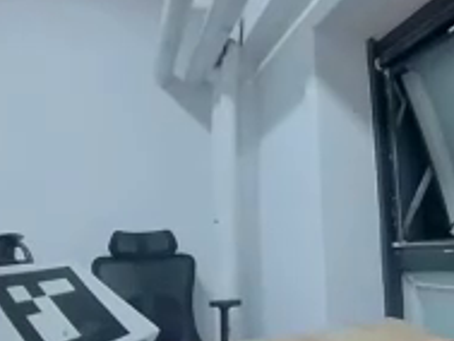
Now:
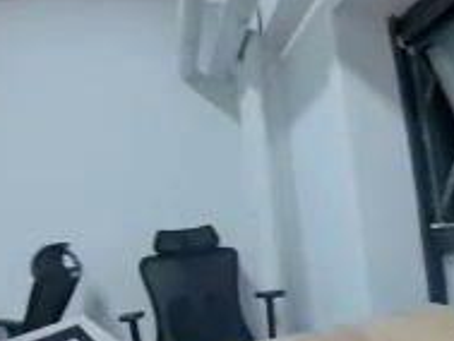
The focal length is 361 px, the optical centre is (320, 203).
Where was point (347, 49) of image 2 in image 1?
[324, 67]
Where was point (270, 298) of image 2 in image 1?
[224, 308]
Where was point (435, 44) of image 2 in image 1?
[411, 69]
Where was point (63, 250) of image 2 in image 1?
[15, 243]
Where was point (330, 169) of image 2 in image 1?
[297, 182]
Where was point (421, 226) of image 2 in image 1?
[383, 244]
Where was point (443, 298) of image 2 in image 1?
[399, 314]
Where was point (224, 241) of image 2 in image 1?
[182, 247]
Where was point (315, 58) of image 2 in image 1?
[293, 73]
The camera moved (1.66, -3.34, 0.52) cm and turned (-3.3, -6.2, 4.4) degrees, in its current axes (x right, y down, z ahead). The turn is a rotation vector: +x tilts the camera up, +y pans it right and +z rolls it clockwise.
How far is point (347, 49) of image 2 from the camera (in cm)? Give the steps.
Match in image 1: (324, 67)
Lens distortion: too large to triangulate
Depth by eye ≈ 132.0 cm
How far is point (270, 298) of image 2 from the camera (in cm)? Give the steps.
Match in image 1: (224, 308)
Lens distortion: small
Without the rotation = (224, 308) rotated by (3.3, 6.2, -4.4) degrees = (273, 289)
Disparity in y = 289 − 298 = -9 px, too small to triangulate
Depth by eye ≈ 150.0 cm
